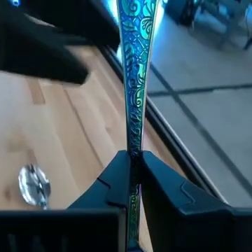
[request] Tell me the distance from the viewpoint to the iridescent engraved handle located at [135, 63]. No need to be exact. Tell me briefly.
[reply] The iridescent engraved handle located at [135, 63] has a depth from the camera of 9 cm.
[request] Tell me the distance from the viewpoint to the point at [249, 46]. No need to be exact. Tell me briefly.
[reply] The point at [249, 46] has a depth from the camera of 357 cm.
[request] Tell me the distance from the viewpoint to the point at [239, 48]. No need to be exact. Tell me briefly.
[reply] The point at [239, 48] has a depth from the camera of 344 cm.
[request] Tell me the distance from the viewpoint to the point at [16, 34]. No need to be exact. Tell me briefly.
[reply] The point at [16, 34] has a depth from the camera of 9 cm.
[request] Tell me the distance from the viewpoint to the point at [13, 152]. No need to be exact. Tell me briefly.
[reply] The point at [13, 152] has a depth from the camera of 35 cm.
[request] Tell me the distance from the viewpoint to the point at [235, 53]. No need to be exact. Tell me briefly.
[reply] The point at [235, 53] has a depth from the camera of 328 cm.
